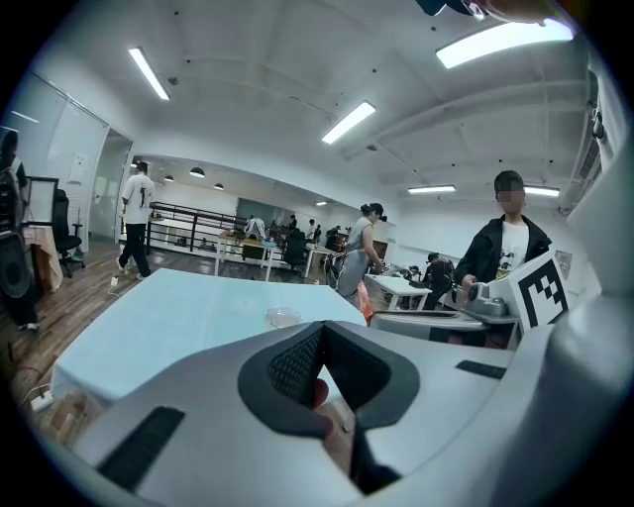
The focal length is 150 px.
the spot at pixel [383, 281] distance from lens = 1.76 meters.
the spot at pixel [240, 168] z distance from camera = 2.64 meters.
est. distance the spot at pixel [383, 281] to the spot at pixel [348, 126] = 2.20 meters.
less depth (the spot at pixel [190, 331] vs the spot at pixel [254, 317]) = The spot at pixel [190, 331].
the spot at pixel [385, 206] camera depth = 4.50 meters.
3D distance between the spot at pixel [385, 206] and the spot at pixel [190, 331] = 5.18 meters.
estimated depth of the spot at pixel [278, 144] = 2.82 meters.
the spot at pixel [348, 126] depth value = 1.74 meters.
